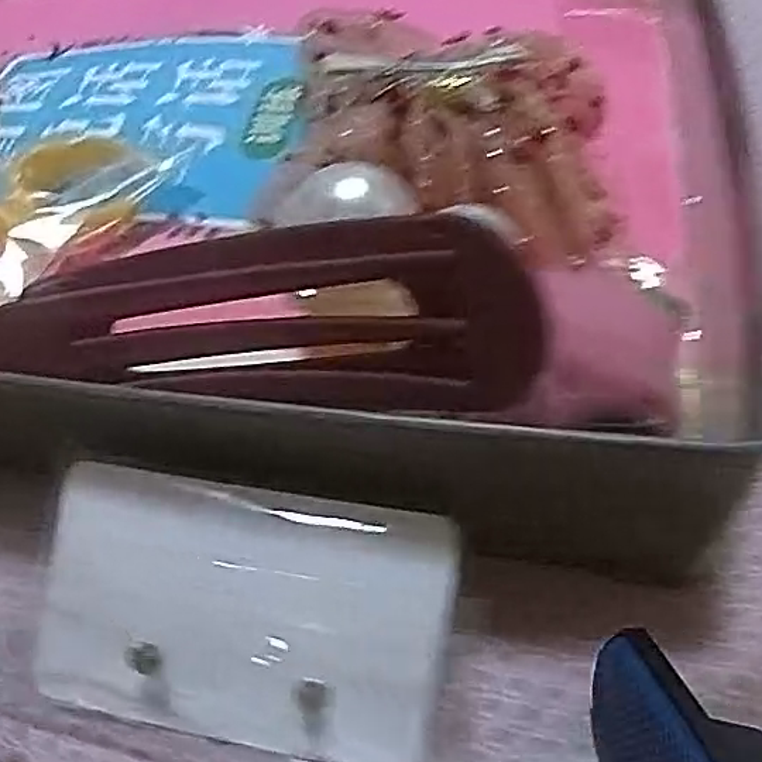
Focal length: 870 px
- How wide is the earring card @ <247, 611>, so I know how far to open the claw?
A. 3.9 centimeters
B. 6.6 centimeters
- A. 3.9 centimeters
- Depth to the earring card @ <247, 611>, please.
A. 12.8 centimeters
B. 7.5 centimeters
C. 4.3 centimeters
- A. 12.8 centimeters
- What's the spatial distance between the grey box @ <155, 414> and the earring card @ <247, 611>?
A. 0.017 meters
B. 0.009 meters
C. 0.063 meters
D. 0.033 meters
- D. 0.033 meters
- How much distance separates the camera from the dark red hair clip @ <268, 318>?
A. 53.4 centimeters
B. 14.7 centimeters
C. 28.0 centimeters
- B. 14.7 centimeters
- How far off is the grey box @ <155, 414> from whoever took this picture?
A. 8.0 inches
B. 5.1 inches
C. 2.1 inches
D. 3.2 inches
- B. 5.1 inches
